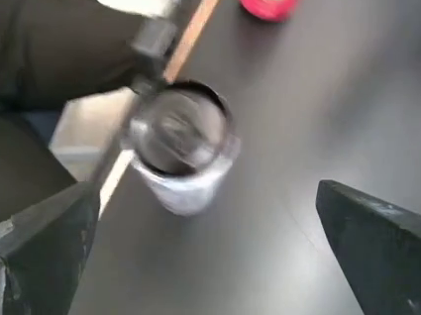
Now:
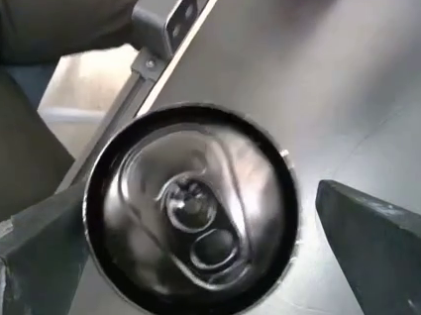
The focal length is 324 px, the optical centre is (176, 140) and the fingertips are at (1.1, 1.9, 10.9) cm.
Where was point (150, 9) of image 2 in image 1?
[144, 46]
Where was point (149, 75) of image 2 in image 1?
[146, 94]
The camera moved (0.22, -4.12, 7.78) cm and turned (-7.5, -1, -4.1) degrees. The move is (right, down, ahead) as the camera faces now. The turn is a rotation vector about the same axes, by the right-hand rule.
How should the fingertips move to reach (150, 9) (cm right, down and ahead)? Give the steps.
In image 1: (144, 46)
Lens distortion: small, but the point shifts too little to triangulate reliably
Depth ≈ 21.1 cm
Right of the camera = (x - centre x) × depth / focal length = (150 - 176) × 21.1 / 324 = -1.7 cm
Down from the camera = (y - centre y) × depth / focal length = (9 - 140) × 21.1 / 324 = -8.5 cm
From the fingertips = (right, down, depth) - fingertips = (-1.7, -8.5, 21.1) - (1.1, 1.9, 10.9) = (-2.8, -10.4, 10.2) cm
Is that point where the fingertips would close? no
